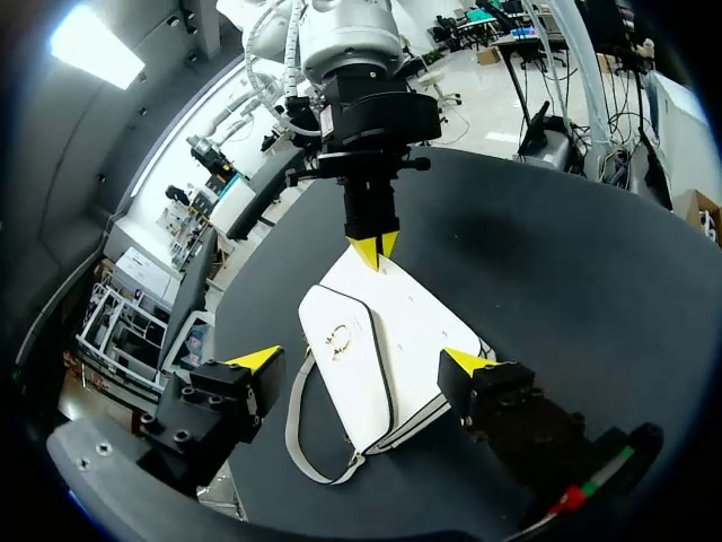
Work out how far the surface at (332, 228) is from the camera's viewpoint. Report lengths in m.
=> ~0.467 m.
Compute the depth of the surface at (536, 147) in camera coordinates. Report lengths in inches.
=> ~27.5 in.
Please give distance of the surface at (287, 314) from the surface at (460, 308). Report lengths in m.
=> ~0.297 m.
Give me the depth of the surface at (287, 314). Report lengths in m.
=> ~0.404 m.
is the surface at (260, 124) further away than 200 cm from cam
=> Yes.
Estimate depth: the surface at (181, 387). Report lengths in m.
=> ~0.748 m.
